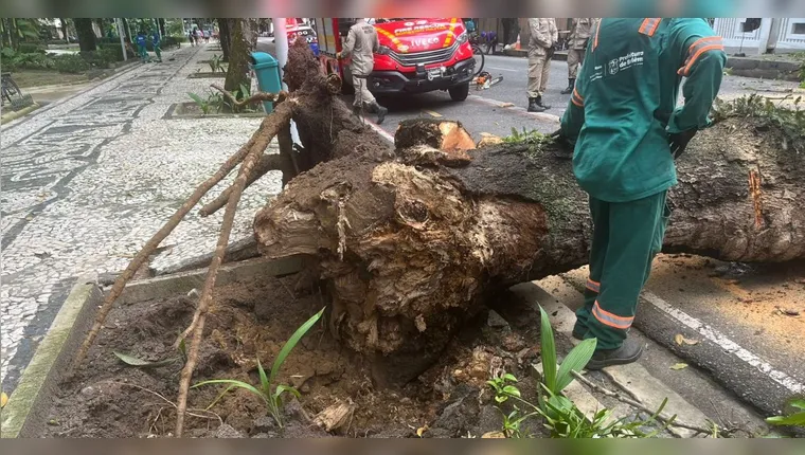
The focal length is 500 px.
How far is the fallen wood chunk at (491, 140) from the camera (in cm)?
376.3
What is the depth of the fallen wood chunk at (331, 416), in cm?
197.5
